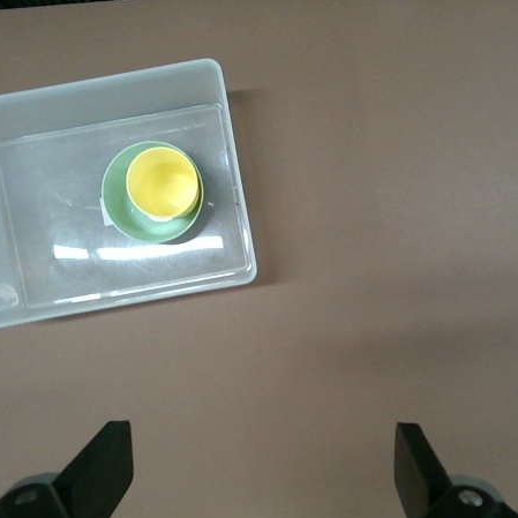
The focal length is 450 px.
### Give the pixel coordinates of any cup.
(164, 185)

